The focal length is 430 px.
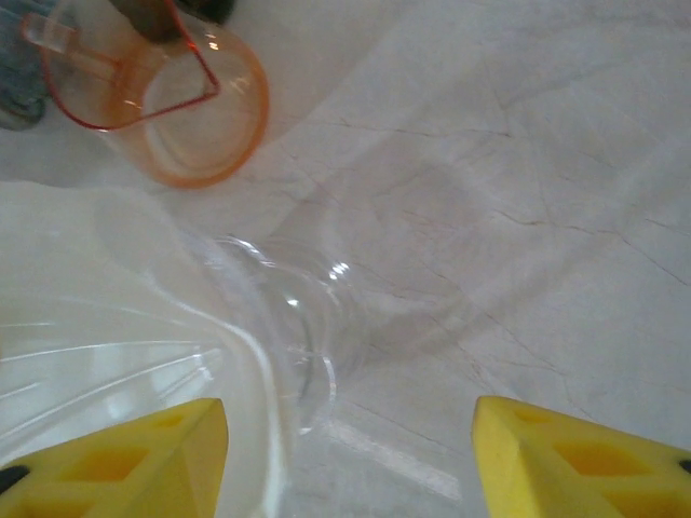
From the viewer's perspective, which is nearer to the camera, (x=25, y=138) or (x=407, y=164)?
(x=407, y=164)

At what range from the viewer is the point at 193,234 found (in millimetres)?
279

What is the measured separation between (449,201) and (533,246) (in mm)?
55

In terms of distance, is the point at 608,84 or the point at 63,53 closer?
the point at 63,53

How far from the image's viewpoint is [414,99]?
0.848 ft

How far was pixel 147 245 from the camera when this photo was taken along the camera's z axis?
0.909 ft

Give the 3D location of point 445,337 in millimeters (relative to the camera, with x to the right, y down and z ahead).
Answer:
(63, 46, 254)

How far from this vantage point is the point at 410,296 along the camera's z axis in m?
0.26

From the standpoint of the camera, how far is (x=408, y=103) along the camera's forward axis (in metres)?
0.26

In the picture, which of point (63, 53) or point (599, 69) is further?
point (599, 69)

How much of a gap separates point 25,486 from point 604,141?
0.932ft

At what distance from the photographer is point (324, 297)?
0.27m

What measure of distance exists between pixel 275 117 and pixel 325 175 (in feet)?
0.17

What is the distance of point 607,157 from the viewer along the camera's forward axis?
9.44 inches

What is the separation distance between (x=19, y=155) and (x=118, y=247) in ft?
0.36

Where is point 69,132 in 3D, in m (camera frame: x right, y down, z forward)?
(-0.192, -0.091, 0.298)

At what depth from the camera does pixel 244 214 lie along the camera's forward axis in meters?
0.28

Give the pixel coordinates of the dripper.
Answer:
(270, 324)
